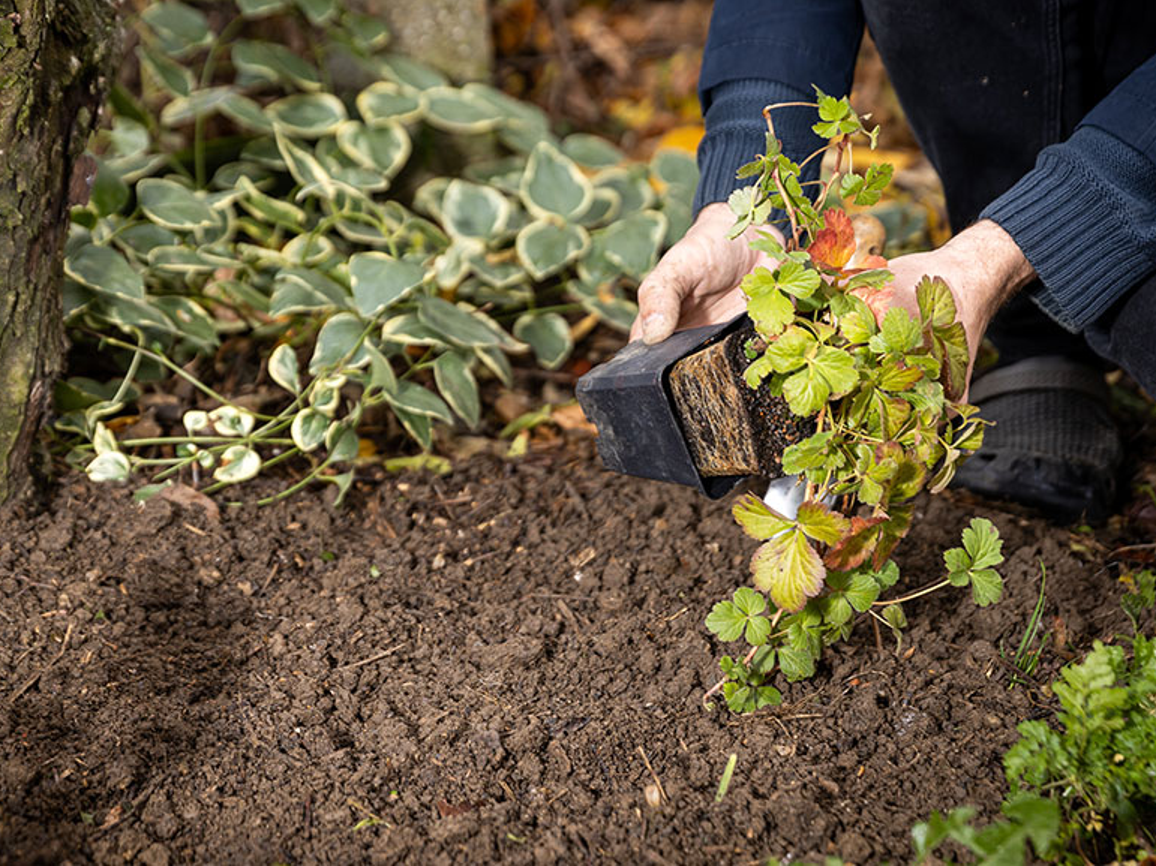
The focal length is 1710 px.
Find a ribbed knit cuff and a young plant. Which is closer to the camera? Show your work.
Ribbed knit cuff: at (1092, 222), depth: about 94.5 cm
Young plant: at (846, 415), depth: about 82.6 cm
Depths: 82.6 < 94.5
Closer to the camera: young plant
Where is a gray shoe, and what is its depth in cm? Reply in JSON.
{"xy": [1047, 439], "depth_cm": 110.7}
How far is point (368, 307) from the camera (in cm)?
110.6
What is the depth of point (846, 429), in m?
0.82
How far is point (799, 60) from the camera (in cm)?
105.3
